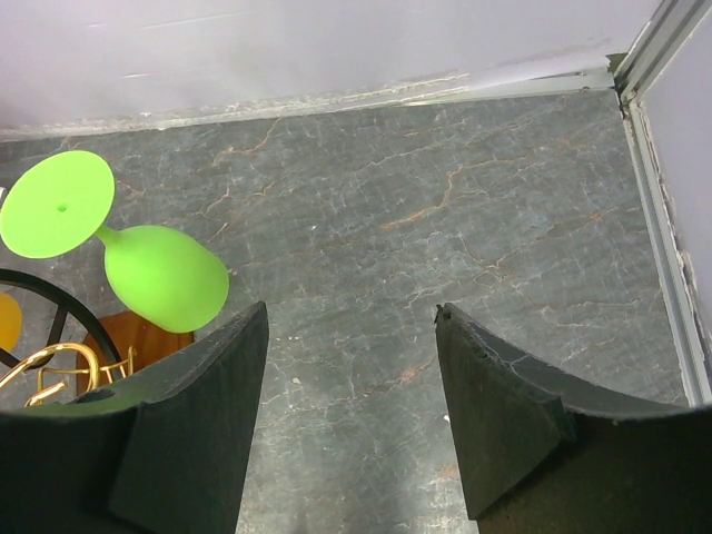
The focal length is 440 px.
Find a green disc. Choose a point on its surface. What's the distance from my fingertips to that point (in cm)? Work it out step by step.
Where the fingertips would meet: pixel (350, 317), depth ≈ 14.9 cm
Green disc: pixel (58, 205), depth ≈ 26.7 cm
Forward = object depth − fingertip depth = 26.7 − 14.9 = 11.8 cm
Right of the fingertips ≈ -18.3 cm
Down from the fingertips ≈ -5.6 cm
Straight-line distance = √(forward² + right² + down²) = √(11.8² + (-18.3)² + (-5.6)²) = 22.5 cm
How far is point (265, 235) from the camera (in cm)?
52.1
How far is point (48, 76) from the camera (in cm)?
50.1
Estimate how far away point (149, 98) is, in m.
0.537
